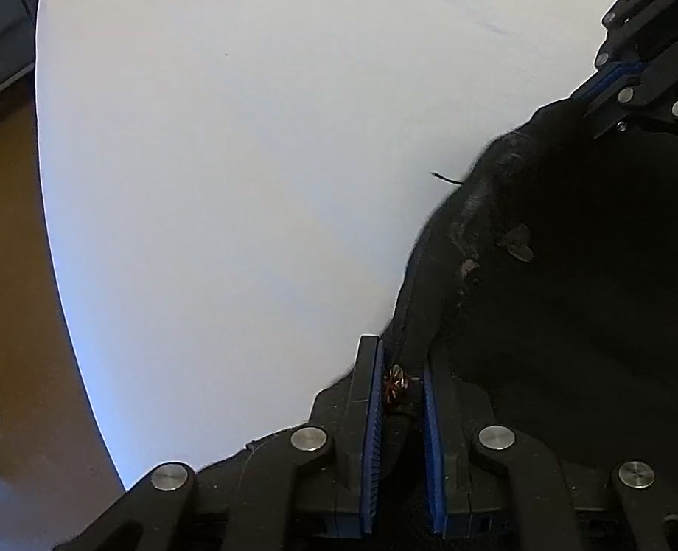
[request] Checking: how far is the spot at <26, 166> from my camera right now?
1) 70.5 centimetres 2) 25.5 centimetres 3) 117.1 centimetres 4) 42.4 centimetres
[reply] 3
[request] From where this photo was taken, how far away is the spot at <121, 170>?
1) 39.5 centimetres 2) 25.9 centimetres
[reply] 2
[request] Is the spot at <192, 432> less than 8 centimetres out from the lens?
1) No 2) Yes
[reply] 1
